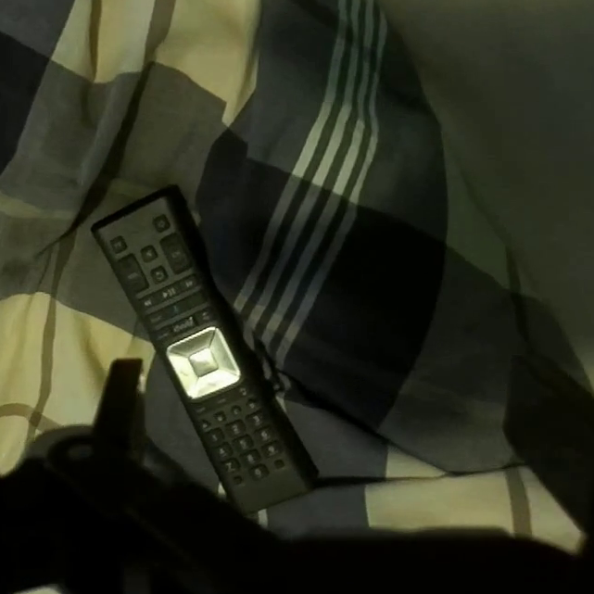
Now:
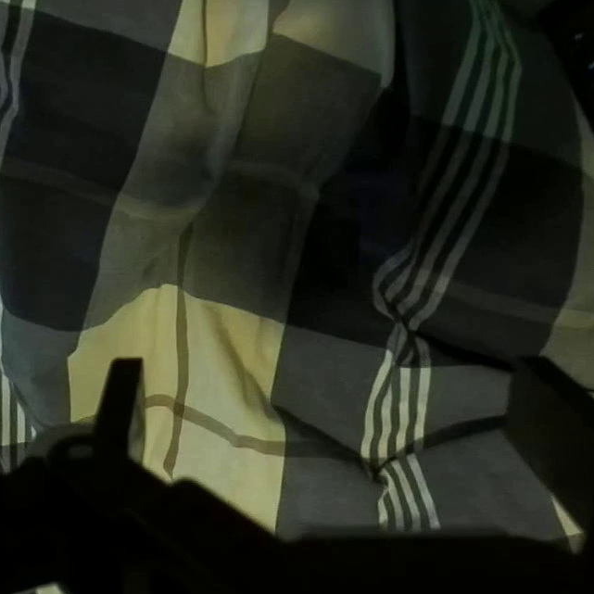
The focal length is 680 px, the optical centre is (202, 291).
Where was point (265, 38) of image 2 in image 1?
[142, 61]
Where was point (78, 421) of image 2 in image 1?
out of view
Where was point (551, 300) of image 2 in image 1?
[398, 367]
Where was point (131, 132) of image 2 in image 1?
[8, 130]
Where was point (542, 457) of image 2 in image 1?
on the gripper
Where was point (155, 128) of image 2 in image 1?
[32, 129]
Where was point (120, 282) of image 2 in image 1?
out of view
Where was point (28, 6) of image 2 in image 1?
out of view
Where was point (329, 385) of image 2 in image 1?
[182, 419]
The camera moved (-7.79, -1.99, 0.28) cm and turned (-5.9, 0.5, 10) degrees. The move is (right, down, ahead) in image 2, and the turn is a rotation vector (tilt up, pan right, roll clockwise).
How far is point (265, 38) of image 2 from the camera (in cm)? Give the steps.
In image 1: (142, 61)
Lens distortion: small
With the camera's turn undone = (142, 61) rotated by (5.9, -0.5, -10) degrees = (87, -5)
Parallax in x = 87 − 265 = -178 px
Pixels from centre = 87 − 202 = -115 px
Depth = (focal length × move right − pixels from centre × move ahead) ÷ parallax = (680 × (-7.79) − (-115) × 0.28) ÷ (-178) = (-5297.2 − (-32.2)) ÷ (-178) = -5265 ÷ (-178) = 29.6 cm
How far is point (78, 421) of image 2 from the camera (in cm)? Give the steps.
In image 1: out of view, so can't triangulate
Estimated depth ≈ 39.9 cm
